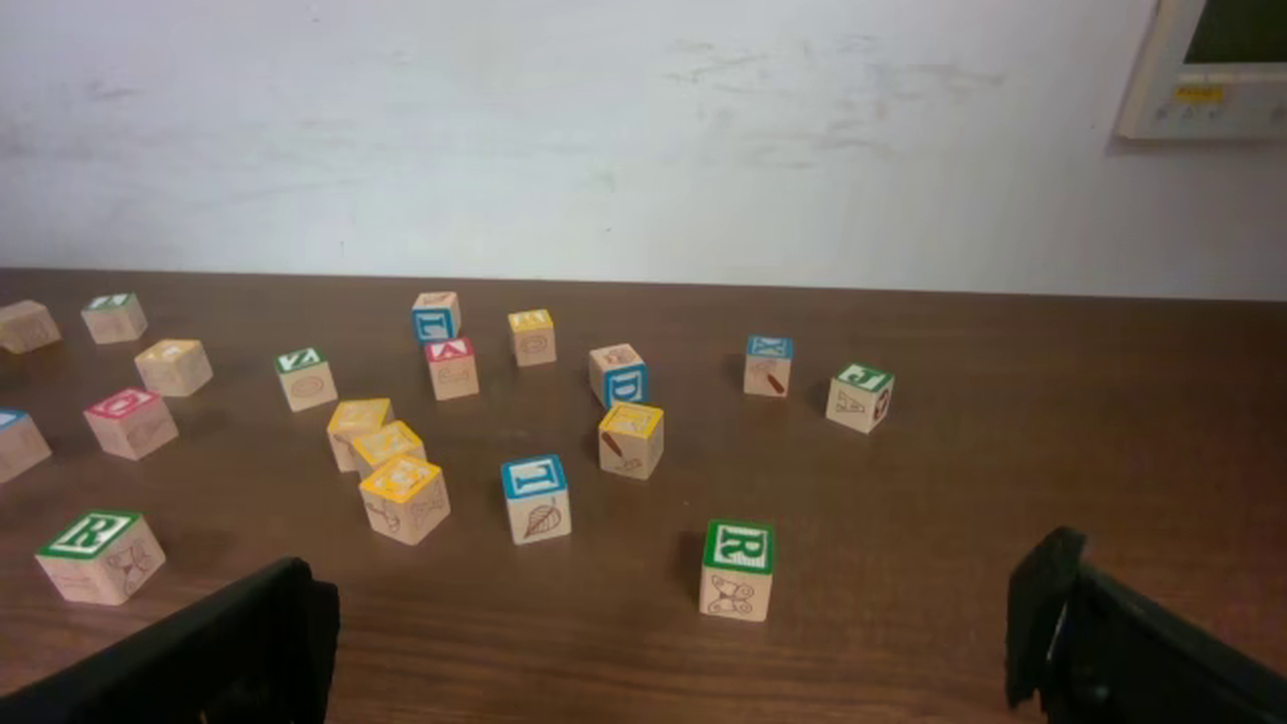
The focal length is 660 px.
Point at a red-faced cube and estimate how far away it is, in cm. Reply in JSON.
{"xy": [131, 423], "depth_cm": 39.7}
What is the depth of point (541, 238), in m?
0.632
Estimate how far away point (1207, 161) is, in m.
0.570
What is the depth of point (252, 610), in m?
0.075
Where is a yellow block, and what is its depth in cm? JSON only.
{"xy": [632, 419], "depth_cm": 38.1}
